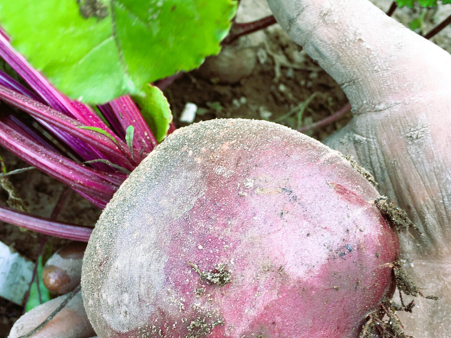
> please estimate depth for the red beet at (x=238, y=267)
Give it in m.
0.169m
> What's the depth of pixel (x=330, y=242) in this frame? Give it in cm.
17.3cm
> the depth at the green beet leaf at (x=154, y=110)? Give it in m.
0.205m
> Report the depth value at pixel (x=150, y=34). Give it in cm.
13.3cm
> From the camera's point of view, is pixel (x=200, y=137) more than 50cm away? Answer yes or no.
no
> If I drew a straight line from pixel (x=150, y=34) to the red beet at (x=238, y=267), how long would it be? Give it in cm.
7.0cm
